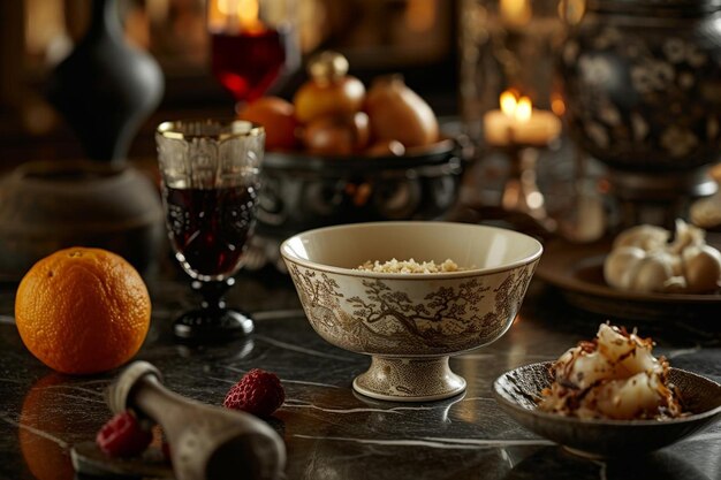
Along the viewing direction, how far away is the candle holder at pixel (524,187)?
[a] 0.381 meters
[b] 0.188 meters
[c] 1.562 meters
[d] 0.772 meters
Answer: c
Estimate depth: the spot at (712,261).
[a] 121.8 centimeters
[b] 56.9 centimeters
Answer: a
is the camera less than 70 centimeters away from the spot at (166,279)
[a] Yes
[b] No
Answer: b
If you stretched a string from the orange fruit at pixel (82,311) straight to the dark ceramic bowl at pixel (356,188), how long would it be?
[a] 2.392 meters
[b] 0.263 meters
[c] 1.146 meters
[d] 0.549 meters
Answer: b
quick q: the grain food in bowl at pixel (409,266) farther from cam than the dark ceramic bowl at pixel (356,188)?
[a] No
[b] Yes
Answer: a
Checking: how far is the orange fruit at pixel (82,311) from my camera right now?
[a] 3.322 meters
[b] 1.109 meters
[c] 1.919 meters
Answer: b
